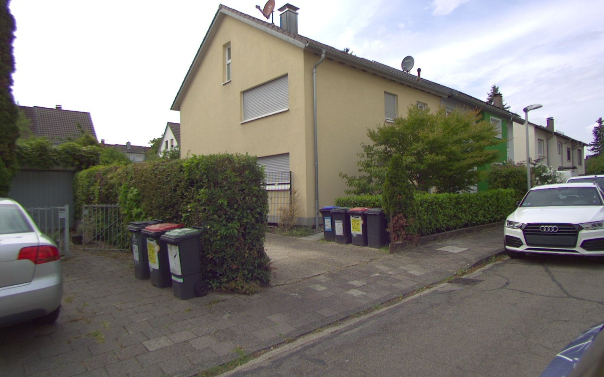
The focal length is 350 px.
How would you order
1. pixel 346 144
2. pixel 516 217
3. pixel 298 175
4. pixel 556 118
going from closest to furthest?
pixel 516 217 → pixel 298 175 → pixel 346 144 → pixel 556 118

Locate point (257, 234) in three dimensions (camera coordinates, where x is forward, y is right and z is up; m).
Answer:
(10.47, -1.33, -1.32)

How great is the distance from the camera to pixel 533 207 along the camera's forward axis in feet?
25.8

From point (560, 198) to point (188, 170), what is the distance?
8.81m

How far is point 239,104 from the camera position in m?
14.2

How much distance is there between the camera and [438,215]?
9545 mm

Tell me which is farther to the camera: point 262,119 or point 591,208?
point 262,119

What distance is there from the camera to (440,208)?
9.59m

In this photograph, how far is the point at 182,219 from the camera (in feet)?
19.2

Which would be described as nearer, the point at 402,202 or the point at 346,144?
the point at 402,202

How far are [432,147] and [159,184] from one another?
8437 mm

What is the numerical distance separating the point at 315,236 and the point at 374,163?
312 cm

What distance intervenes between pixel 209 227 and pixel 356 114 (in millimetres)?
9497

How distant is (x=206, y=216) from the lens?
16.7ft

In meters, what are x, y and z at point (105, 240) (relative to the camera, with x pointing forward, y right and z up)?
(8.54, -4.87, -1.24)

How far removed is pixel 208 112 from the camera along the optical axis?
53.1 ft

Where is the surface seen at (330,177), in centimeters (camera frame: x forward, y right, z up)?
(1229, 98, 37)

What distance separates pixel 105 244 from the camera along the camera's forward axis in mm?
8970

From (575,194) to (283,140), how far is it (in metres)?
8.39

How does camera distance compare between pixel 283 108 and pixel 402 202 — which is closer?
pixel 402 202

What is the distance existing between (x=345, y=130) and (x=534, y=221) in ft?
22.6

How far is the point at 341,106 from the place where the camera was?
500 inches

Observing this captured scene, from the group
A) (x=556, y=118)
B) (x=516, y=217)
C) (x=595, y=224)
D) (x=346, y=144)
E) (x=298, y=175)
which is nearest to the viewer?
(x=595, y=224)
